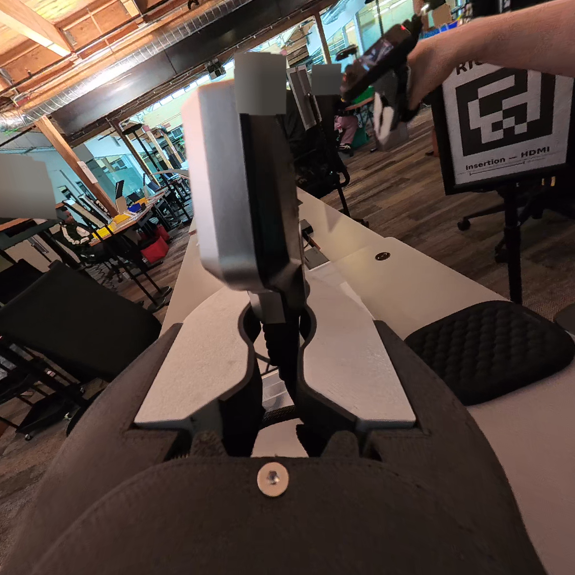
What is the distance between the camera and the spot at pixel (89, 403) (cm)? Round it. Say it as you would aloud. One hundred sixty-eight centimetres.
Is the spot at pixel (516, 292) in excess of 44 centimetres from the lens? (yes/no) Yes.
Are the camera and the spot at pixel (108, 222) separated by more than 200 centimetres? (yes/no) Yes.
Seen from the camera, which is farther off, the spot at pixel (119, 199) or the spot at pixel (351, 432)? The spot at pixel (119, 199).
